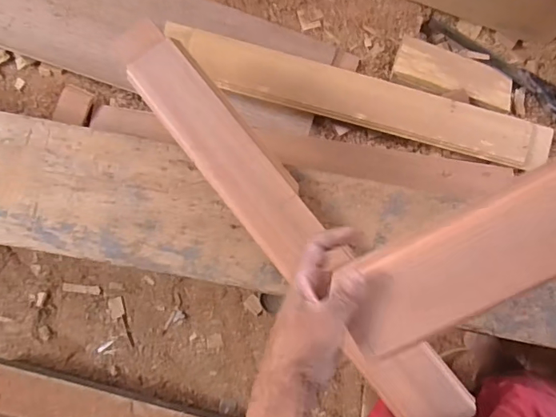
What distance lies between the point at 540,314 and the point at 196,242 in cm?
47.8

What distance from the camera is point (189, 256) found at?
26.86 inches

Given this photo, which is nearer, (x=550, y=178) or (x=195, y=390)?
(x=550, y=178)

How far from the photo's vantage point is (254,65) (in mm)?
842

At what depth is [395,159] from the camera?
0.835 meters

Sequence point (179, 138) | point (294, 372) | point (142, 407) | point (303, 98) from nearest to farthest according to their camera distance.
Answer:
point (294, 372)
point (179, 138)
point (303, 98)
point (142, 407)

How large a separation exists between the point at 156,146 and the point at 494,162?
22.88 inches

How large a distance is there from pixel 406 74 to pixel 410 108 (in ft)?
0.281

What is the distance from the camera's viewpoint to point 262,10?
89.1 cm

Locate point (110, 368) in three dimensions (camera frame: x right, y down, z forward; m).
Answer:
(-0.428, 0.414, 1.355)

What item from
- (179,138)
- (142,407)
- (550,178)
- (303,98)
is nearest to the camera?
(550,178)

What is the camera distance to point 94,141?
0.710 meters

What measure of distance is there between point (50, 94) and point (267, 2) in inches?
16.61

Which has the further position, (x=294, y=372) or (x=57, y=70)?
(x=57, y=70)

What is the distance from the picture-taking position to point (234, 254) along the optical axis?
672 millimetres

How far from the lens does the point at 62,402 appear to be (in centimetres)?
123.9

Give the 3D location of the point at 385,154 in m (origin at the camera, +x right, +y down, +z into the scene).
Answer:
(0.197, -0.098, 0.842)

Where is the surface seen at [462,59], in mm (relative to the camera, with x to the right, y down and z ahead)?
(358, -289, 873)

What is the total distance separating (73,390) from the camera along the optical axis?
1.246 metres

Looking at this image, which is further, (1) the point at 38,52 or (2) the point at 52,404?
(2) the point at 52,404

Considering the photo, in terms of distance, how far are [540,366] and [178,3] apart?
120.2 centimetres

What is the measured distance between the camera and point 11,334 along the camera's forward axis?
141.7 centimetres

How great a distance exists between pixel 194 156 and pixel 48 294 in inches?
38.07
